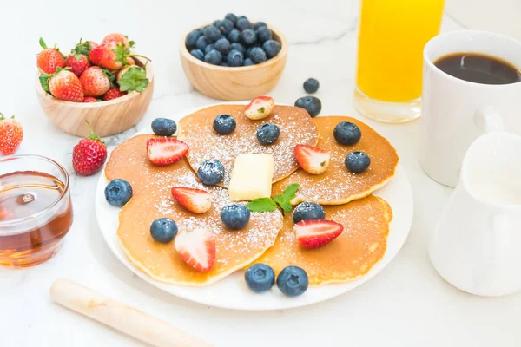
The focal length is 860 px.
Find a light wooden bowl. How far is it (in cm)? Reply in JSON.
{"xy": [98, 111], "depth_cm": 78.9}
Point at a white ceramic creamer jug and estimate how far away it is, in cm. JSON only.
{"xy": [483, 220], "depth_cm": 62.6}
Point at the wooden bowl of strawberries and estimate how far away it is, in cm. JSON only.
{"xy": [95, 86], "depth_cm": 79.6}
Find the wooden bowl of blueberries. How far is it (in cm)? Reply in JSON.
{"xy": [234, 58], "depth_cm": 83.7}
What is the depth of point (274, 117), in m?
0.801
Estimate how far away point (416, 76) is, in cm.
81.1
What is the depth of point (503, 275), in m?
0.639
